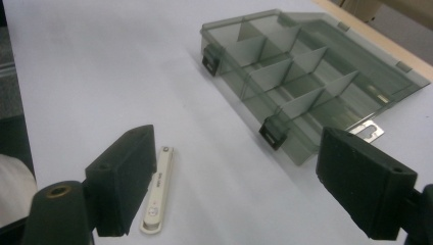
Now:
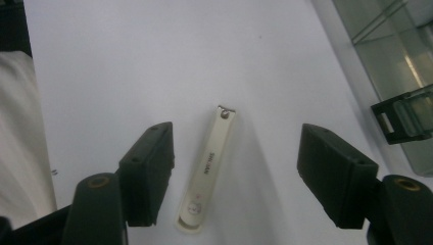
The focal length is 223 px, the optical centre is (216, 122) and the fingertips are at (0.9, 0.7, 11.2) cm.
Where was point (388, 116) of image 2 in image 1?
[268, 134]
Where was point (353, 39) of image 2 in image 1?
[241, 98]
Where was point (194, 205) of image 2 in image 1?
[152, 209]
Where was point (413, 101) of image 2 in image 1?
[272, 121]
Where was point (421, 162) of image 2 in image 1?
[297, 156]
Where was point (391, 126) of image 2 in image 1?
[272, 139]
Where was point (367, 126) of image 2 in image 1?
[261, 144]
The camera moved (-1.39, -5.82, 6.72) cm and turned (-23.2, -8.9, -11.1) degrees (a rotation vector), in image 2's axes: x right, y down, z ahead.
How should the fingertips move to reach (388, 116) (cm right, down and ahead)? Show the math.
In image 1: (268, 134)
Lens distortion: small
With the camera's turn undone = (268, 134) rotated by (23.2, 8.9, 11.1) degrees = (316, 54)
Parallax in x = 316 - 388 = -72 px
Pixels from centre = 316 - 216 = 100 px
Depth = (focal length * move right - pixels from centre * move ahead) / parallax = (223 * (-1.39) - 100 * 6.72) / (-72) = (-309.97 - 672) / (-72) = -981.97 / (-72) = 13.6 cm
Right of the camera ≈ 10.7 cm
Down from the camera ≈ -0.3 cm
From the fingertips = (right, down, depth) - fingertips = (10.7, -0.3, 13.6) - (0.9, 0.7, 11.2) = (9.8, -1.0, 2.4) cm
Would the fingertips close on that exact spot? no
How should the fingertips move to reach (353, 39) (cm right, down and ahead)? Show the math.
In image 1: (241, 98)
Lens distortion: small
With the camera's turn undone = (241, 98) rotated by (23.2, 8.9, 11.1) degrees = (298, 5)
Parallax in x = 298 - 353 = -55 px
Pixels from centre = 298 - 216 = 82 px
Depth = (focal length * move right - pixels from centre * move ahead) / parallax = (223 * (-1.39) - 82 * 6.72) / (-55) = (-309.97 - 551.04) / (-55) = -861.01 / (-55) = 15.7 cm
Right of the camera ≈ 9.8 cm
Down from the camera ≈ -5.9 cm
From the fingertips = (right, down, depth) - fingertips = (9.8, -5.9, 15.7) - (0.9, 0.7, 11.2) = (8.9, -6.6, 4.5) cm
Would the fingertips close on that exact spot? no
